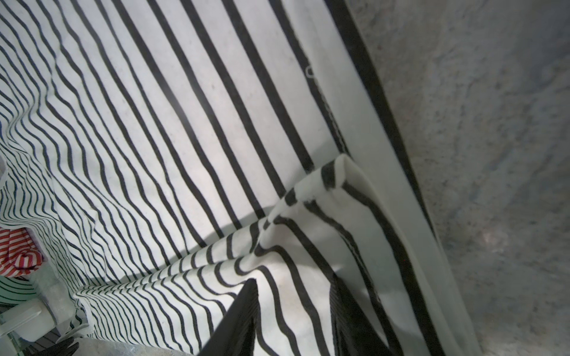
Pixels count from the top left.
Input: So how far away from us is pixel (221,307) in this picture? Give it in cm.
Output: I'd estimate 14.3cm.
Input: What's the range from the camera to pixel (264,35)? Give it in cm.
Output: Around 7.7cm.
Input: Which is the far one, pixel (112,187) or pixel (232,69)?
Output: Farther: pixel (112,187)
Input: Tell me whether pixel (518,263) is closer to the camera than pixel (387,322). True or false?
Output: True.
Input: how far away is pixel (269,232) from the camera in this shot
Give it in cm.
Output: The camera is 9.6cm from pixel (269,232).
